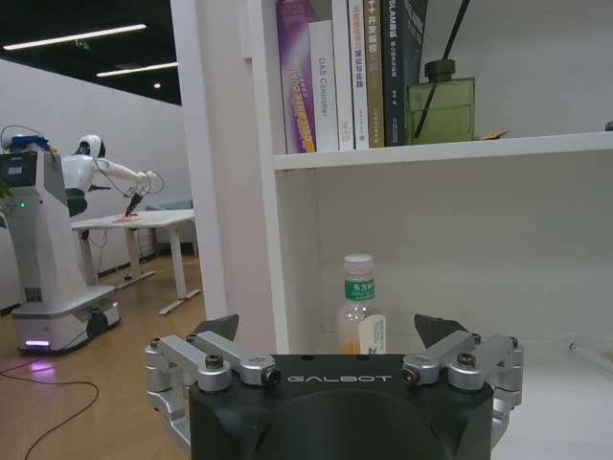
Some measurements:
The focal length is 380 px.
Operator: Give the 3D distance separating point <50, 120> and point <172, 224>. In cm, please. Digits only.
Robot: 192.0
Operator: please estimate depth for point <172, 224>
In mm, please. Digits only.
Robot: 3099
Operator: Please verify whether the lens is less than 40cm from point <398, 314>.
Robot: No.
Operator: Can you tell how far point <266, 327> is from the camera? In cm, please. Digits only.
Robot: 80.8
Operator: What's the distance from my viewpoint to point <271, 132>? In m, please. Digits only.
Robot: 0.475
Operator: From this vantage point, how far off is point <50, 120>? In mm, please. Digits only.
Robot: 3736
